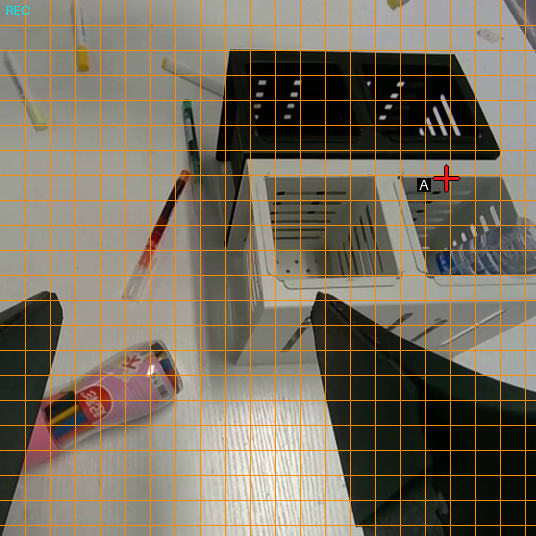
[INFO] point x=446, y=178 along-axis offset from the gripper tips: 0.16 m
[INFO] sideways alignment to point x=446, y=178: 0.17 m right
